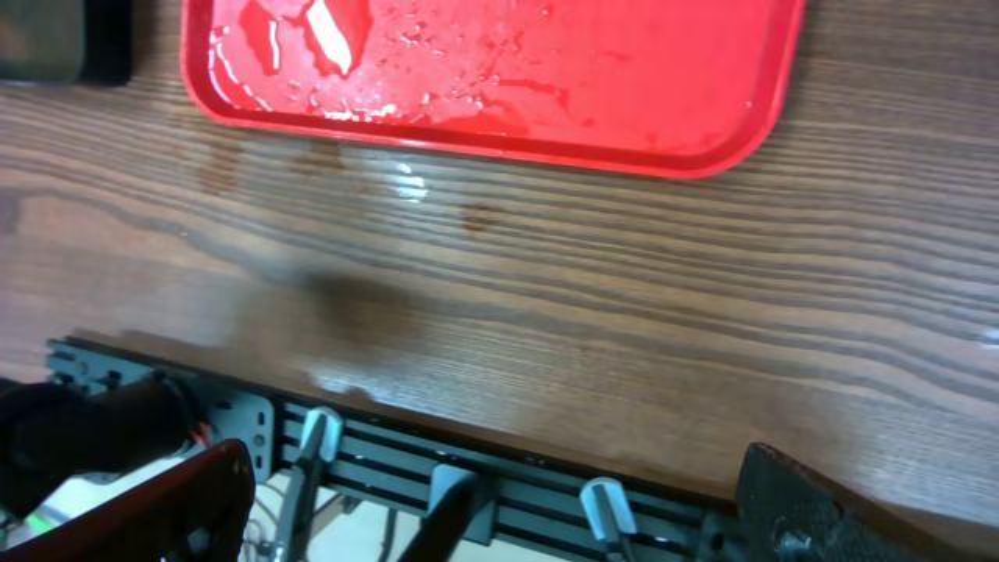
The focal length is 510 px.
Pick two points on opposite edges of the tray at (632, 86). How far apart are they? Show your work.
Real size ≈ 39.9 cm
Opposite edges: (188, 88), (785, 88)
Apparent size = 785 - 188 = 597 px
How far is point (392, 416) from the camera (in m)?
0.371
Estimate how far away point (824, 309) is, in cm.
29.1
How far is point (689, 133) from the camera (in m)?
0.296
